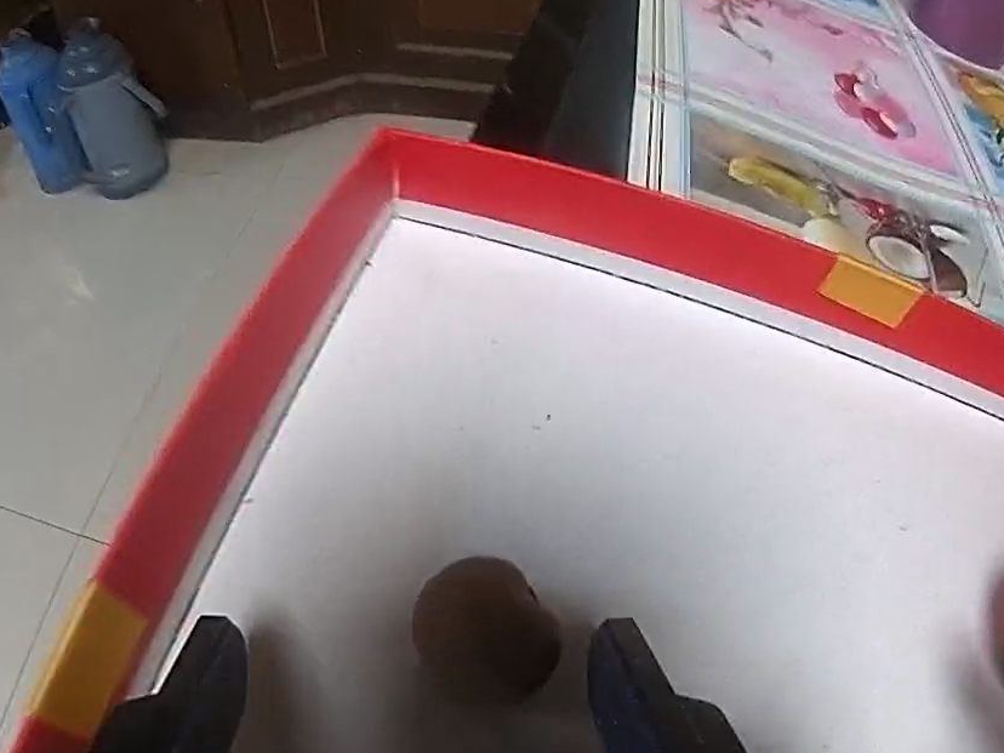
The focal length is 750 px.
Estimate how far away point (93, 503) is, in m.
1.028
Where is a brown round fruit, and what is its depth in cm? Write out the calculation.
Location: (484, 632)
Edge pixels: (429, 675), (537, 594)
Size in pixels = sqrt((537 - 429)^2 + (675 - 594)^2) = 135 px
True size ≈ 2.2 cm
Distance from the camera = focal length * true size / size in pixels = 750 * 2.2 / 135 = 12.2 cm
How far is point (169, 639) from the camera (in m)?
0.132
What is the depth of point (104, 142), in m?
1.261
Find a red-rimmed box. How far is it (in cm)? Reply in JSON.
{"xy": [666, 214], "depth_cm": 16.1}
